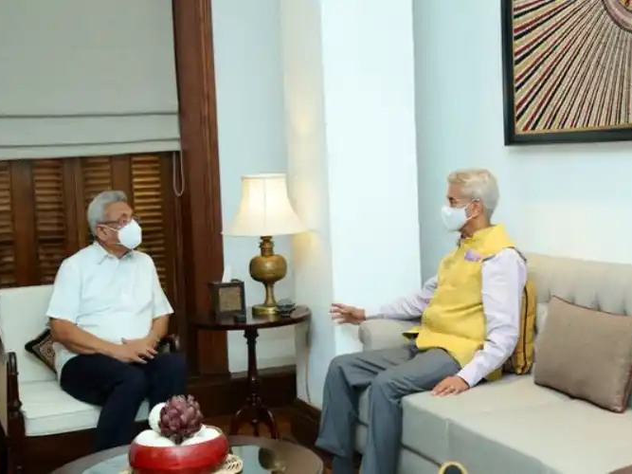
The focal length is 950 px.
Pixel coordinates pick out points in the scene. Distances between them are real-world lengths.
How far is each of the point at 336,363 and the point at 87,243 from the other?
175cm

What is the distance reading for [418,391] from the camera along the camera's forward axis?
3.49m

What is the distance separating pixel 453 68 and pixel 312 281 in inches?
46.6

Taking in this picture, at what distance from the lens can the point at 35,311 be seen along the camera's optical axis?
4.09 metres

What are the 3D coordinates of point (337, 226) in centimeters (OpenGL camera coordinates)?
(10, 5, -424)

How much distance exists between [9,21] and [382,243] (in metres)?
2.06

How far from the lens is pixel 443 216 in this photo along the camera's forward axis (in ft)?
11.9

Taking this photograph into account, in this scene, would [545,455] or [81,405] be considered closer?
[545,455]

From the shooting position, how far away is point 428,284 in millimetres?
3947

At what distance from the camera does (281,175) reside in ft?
14.2

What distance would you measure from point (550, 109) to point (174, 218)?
214 cm

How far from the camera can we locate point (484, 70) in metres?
4.20

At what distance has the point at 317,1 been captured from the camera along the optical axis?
4.18 meters

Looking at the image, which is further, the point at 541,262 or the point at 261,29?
the point at 261,29

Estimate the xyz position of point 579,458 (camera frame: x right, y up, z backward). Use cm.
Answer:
(72, -60, -261)

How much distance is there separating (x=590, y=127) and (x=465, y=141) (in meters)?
0.88

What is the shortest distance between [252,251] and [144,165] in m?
0.72

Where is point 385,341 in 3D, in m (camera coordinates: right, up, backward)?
(0.28, -0.43, -3.88)

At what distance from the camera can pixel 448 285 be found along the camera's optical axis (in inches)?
143

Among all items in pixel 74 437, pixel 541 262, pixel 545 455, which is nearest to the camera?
pixel 545 455

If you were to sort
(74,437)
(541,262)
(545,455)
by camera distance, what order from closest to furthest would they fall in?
(545,455)
(541,262)
(74,437)

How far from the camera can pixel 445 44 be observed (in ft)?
14.7

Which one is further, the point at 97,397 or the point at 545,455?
the point at 97,397
